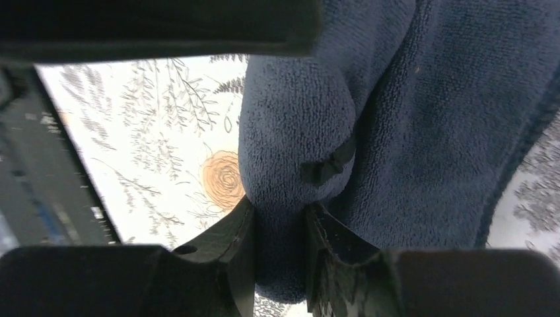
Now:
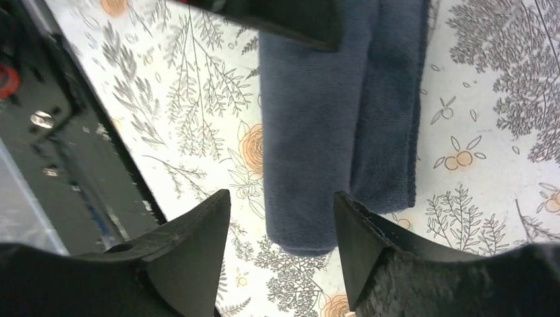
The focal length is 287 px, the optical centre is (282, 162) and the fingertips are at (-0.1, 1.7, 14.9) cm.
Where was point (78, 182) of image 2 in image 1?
[22, 173]
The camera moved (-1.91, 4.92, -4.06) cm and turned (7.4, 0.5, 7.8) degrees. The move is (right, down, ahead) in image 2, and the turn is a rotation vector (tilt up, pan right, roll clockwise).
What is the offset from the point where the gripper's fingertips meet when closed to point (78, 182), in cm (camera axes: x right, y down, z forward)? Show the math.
Same point in image 1: (22, 173)
Lens distortion: small
Corrected for the turn = (22, 173) rotated by (-7.4, -0.5, -7.8) degrees = (18, 247)
Shift in y = 247 - 182 = 65 px
Pixels from centre = 247 - 162 = 85 px
Depth = (focal length × move down - pixels from centre × move ahead) / shift = (287 × 4.92 - 85 × (-4.06)) / 65 = (1412.04 - (-345.1)) / 65 = 1757.14 / 65 = 27.0 cm
Right of the camera ≈ -19.4 cm
Down from the camera ≈ 2.0 cm
Offset = (right, down, depth) - fingertips = (-19.4, 2.0, 27.0) - (-0.1, 1.7, 14.9) = (-19.3, 0.3, 12.1) cm
Would the fingertips close on that exact spot? no
